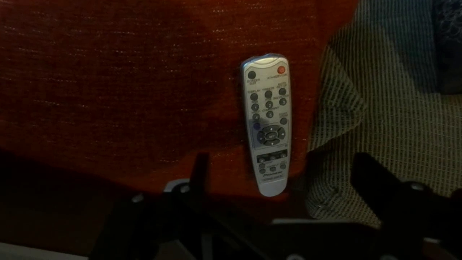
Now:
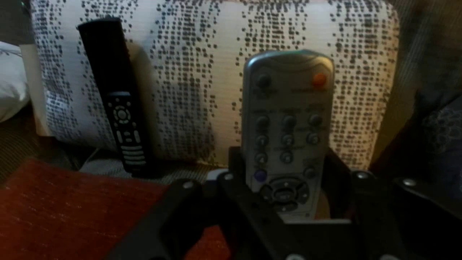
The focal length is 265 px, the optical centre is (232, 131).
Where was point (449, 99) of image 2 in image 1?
out of view
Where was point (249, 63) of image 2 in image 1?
moved
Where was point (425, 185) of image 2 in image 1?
on the gripper
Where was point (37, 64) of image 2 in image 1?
out of view
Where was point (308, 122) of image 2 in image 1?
moved
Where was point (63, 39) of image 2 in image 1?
out of view
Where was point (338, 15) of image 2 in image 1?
out of view
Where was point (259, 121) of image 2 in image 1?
moved
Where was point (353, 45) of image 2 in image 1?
out of view
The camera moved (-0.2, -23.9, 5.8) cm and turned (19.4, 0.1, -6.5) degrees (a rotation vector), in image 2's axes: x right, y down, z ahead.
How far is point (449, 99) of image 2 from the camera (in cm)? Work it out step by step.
In image 1: out of view, so can't triangulate
Depth by eye ~ 46.1 cm
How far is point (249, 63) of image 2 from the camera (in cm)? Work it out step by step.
In image 1: it moved, so can't triangulate
Depth by eye ~ 13.2 cm
